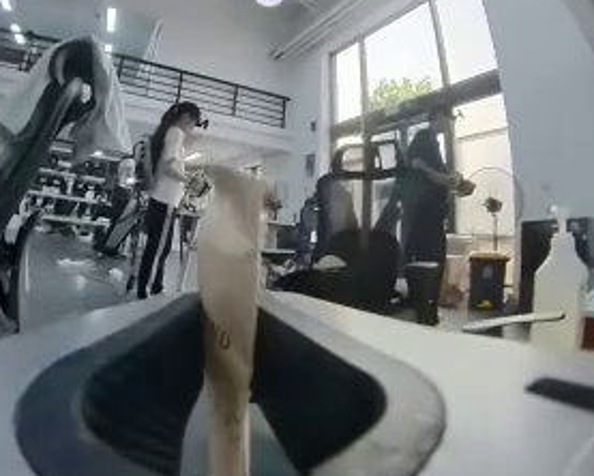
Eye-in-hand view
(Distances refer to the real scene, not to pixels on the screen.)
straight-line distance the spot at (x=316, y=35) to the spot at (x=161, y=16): 3.22 m
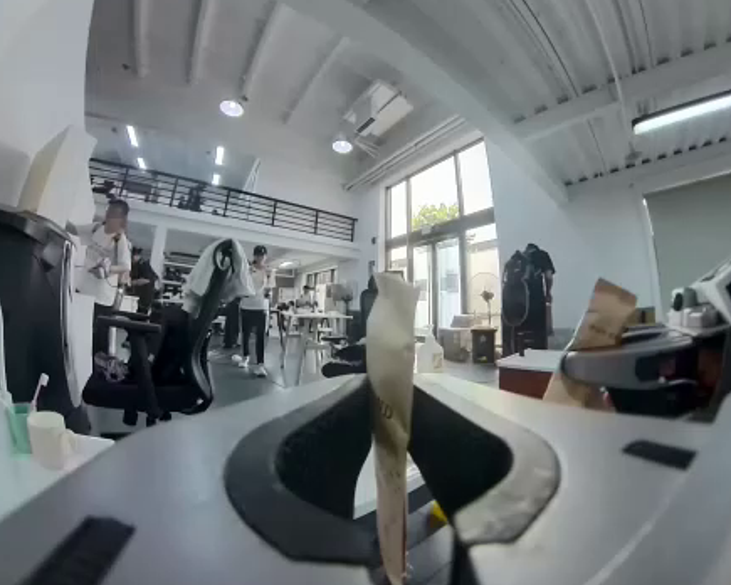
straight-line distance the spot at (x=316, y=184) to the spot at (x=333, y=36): 3.93 m
